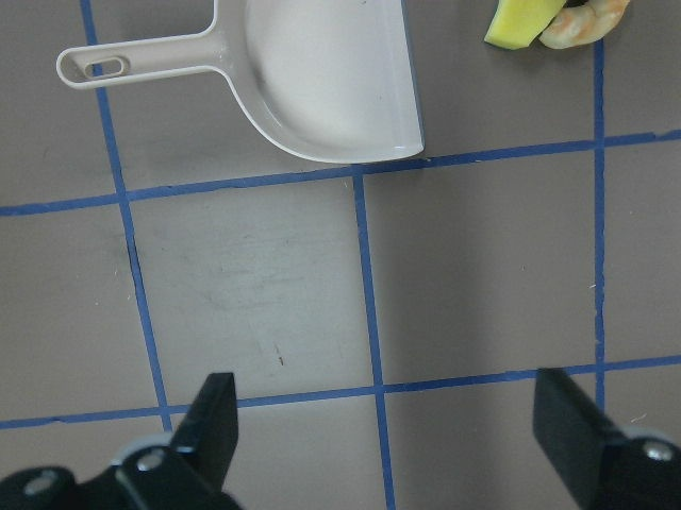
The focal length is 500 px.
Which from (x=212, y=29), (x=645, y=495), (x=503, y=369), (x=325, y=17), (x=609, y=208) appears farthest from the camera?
(x=503, y=369)

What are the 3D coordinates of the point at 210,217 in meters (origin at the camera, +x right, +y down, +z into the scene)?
(-0.141, -0.037, 0.505)

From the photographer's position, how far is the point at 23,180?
499mm

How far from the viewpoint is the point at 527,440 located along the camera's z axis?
21.71 inches

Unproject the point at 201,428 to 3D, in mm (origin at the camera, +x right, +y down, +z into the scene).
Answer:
(-32, 39, 109)

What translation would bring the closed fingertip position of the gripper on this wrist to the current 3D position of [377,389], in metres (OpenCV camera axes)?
(0.019, 0.109, 0.382)

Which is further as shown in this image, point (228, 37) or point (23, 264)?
point (23, 264)

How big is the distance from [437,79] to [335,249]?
0.193 meters

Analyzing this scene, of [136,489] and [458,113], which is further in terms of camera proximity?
[458,113]

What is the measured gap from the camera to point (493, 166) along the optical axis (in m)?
0.492

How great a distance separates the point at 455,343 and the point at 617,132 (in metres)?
0.265

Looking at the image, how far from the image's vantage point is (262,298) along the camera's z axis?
52.2 cm

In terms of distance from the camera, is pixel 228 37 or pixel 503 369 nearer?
pixel 228 37

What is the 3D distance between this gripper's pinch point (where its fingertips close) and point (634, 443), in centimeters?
7.5

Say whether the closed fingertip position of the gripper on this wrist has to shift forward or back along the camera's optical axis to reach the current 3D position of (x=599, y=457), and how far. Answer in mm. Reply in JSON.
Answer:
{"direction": "back", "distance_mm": 52}

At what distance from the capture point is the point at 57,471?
93mm

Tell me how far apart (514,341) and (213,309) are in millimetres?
320

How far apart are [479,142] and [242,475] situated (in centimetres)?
44.6

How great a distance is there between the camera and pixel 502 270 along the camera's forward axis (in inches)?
20.19

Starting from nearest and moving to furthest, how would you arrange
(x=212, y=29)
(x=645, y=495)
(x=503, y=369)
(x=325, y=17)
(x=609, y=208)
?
(x=645, y=495), (x=212, y=29), (x=325, y=17), (x=609, y=208), (x=503, y=369)

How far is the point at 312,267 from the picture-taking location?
1.688ft

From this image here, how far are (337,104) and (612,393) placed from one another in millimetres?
423

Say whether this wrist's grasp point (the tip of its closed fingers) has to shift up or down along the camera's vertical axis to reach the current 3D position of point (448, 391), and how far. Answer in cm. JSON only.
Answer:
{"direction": "down", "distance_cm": 11.1}

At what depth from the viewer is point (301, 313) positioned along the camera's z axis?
525 millimetres

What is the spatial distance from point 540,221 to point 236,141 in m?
0.314

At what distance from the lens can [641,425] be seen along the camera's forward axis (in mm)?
547

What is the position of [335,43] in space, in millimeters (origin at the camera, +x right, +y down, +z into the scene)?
(-13, -199, 468)
